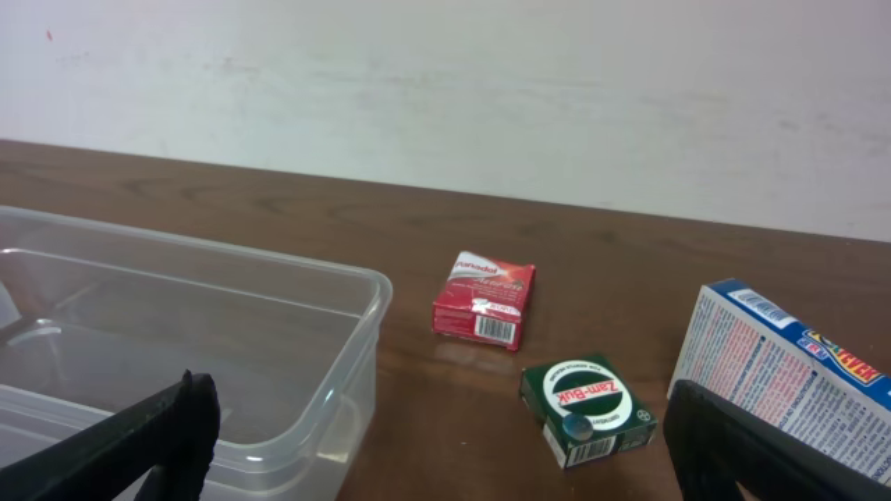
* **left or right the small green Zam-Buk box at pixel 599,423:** right
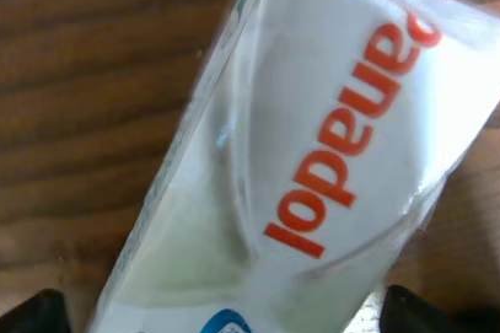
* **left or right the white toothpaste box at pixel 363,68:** right
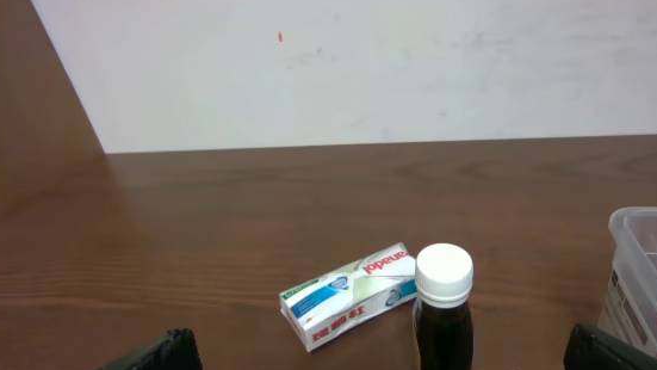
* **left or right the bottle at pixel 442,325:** right
